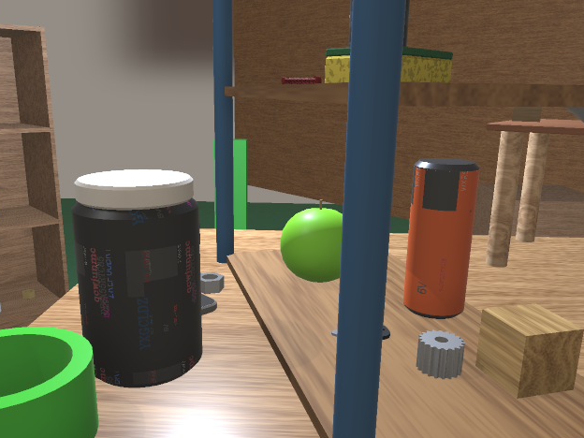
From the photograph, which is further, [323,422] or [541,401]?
[541,401]

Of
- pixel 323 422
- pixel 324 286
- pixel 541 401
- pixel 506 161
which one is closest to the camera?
pixel 323 422

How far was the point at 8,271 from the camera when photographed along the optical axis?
1921 mm

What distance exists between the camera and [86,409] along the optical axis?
0.30 m

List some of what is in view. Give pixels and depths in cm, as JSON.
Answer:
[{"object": "cube", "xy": [529, 349], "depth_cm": 33.9}, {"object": "can", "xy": [440, 236], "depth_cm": 44.5}, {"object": "jar", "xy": [138, 274], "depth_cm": 33.8}]

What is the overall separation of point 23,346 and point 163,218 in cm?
12.1

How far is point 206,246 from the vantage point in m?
0.70

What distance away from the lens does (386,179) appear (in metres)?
0.23

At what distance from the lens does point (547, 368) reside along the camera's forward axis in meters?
0.35

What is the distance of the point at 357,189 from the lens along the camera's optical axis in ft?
0.74

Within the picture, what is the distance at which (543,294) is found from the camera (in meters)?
0.56

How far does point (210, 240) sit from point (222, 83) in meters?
0.23

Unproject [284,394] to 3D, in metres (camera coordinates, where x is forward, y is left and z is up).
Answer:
(0.360, 0.005, -0.119)

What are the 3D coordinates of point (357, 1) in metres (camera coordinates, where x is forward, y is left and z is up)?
(0.212, -0.026, 0.085)

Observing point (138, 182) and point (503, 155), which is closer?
point (138, 182)

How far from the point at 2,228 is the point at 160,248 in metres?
1.50

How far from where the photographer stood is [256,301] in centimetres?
49.4

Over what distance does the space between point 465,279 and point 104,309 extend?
0.976 ft
